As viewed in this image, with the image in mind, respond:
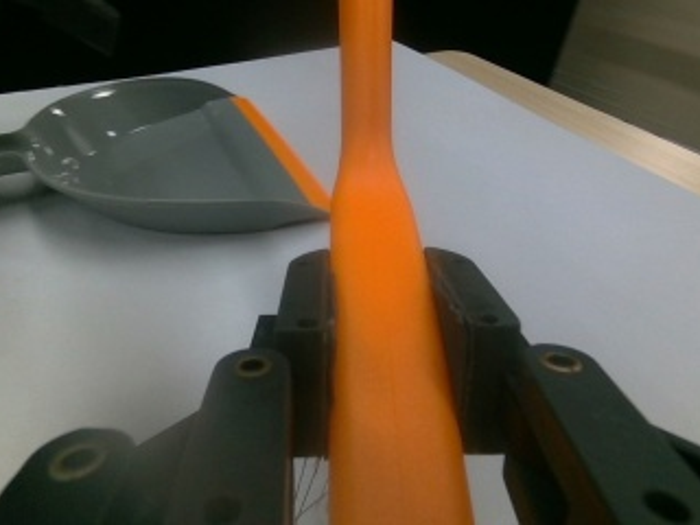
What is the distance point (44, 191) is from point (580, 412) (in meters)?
0.31

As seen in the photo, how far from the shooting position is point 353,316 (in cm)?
8.6

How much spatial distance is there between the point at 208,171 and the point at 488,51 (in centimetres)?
94.1

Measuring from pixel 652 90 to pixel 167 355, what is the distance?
1.47 meters

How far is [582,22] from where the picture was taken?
4.488 feet

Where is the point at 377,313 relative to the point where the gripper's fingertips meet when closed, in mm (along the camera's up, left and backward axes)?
(-3, 0, 27)

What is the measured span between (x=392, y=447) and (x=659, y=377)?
162 mm

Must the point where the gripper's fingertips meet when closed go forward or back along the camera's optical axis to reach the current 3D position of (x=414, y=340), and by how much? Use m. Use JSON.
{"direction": "back", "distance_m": 0.029}

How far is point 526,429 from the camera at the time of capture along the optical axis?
7.0 centimetres

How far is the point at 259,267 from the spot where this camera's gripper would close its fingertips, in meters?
0.13

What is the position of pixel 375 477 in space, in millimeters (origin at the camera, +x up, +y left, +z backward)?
(-31, -4, -68)

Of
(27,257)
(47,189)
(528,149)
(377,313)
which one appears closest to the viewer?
(377,313)

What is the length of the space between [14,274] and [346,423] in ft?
0.71

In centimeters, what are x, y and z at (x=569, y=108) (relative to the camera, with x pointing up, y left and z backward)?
(14.0, -19.9, -43.6)

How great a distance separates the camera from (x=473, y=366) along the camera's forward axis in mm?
76

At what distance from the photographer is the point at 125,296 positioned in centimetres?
21.1

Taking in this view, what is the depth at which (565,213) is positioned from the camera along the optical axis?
272 millimetres

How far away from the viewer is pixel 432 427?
0.07 meters

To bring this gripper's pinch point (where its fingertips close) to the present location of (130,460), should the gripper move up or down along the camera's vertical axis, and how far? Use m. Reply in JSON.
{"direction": "down", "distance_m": 0.018}

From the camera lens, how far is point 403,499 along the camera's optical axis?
0.07 m

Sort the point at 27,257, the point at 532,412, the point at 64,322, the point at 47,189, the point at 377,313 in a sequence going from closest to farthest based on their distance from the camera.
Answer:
the point at 532,412 → the point at 377,313 → the point at 64,322 → the point at 27,257 → the point at 47,189

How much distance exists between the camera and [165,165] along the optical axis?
29.8cm

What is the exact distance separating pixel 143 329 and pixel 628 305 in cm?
21.3

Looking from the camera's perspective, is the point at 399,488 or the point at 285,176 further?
the point at 285,176

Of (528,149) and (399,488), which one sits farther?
(528,149)

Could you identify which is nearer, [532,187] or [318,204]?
[318,204]

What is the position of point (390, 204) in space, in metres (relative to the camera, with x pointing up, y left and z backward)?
(0.012, -0.008, -0.097)
